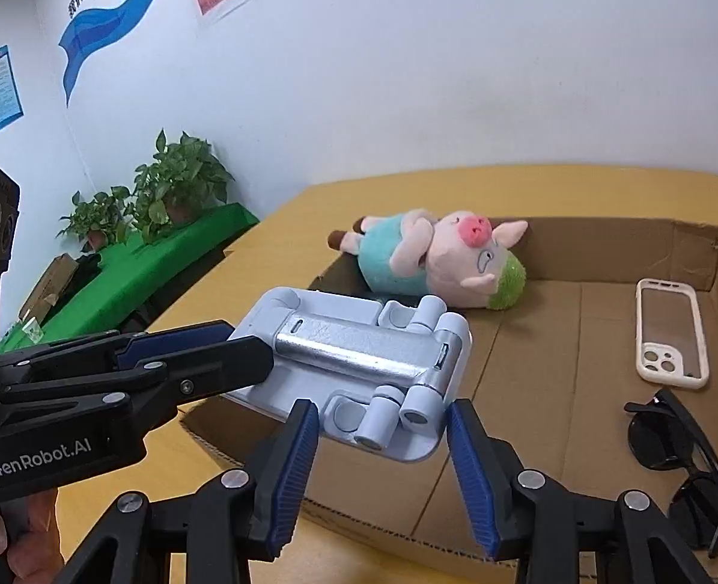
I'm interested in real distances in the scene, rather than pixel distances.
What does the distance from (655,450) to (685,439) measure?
2.6cm

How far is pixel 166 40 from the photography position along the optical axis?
3.151 feet

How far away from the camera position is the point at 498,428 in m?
0.261

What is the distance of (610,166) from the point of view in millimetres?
648

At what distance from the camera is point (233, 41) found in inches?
34.70

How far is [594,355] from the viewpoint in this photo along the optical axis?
281 mm

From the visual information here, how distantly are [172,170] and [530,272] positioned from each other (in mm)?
1138

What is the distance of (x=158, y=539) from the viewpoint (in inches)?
2.33

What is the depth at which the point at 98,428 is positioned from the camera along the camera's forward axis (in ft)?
0.235

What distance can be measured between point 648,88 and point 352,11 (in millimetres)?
693

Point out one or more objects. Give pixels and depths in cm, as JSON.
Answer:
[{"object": "open cardboard box", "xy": [566, 249], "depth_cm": 36.3}, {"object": "pig plush", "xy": [440, 261], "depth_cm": 34.6}, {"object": "phone case", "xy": [672, 339], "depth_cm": 25.2}, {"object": "pale blue folding phone stand", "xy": [344, 351], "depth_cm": 13.1}]

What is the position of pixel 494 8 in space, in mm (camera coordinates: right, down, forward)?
(271, -607, 570)

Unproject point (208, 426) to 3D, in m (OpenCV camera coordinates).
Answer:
(-0.127, 0.109, 0.275)

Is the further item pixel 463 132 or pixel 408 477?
pixel 463 132

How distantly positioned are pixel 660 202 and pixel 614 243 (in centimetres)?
30.0

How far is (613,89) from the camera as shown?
55.2cm

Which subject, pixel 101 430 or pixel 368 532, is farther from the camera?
pixel 368 532

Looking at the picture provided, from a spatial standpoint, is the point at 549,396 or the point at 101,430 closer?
the point at 101,430
